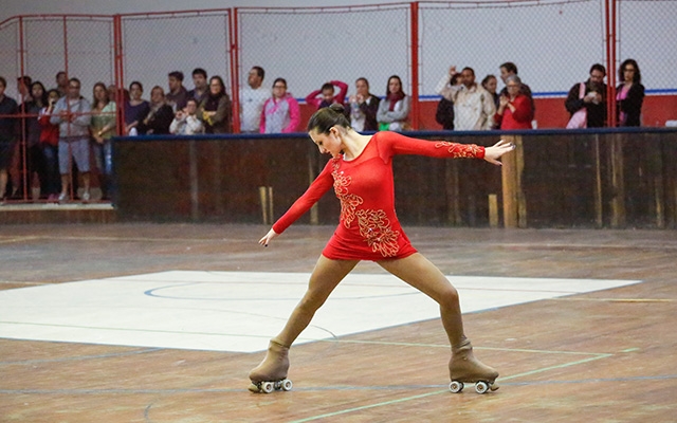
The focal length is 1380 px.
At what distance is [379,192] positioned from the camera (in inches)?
298

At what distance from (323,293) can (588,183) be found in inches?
461

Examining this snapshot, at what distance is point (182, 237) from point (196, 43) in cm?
635

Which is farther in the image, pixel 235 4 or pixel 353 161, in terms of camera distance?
pixel 235 4

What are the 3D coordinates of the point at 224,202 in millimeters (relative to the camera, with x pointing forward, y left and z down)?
(21938, 1805, -143)

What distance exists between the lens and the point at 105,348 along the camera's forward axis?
372 inches

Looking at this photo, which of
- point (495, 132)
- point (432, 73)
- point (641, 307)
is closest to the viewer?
point (641, 307)

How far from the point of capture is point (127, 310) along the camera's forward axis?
1151 centimetres

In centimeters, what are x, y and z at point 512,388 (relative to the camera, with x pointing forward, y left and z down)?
(757, -95, 97)

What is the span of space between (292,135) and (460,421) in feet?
47.6

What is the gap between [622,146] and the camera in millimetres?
18594

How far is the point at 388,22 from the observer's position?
23875mm

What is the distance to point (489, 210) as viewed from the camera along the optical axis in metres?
19.7

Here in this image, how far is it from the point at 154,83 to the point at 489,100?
862 centimetres

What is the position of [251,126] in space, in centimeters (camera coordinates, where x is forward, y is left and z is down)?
(2152, 136, -133)

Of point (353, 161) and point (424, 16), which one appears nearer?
point (353, 161)

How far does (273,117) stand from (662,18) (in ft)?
20.3

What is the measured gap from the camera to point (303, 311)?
7762mm

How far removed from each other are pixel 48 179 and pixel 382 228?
52.4ft

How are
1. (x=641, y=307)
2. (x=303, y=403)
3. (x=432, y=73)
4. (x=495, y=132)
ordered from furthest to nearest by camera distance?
(x=432, y=73)
(x=495, y=132)
(x=641, y=307)
(x=303, y=403)

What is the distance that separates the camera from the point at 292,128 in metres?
21.0

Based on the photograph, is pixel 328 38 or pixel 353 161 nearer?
pixel 353 161

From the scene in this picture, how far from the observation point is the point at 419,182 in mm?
20156
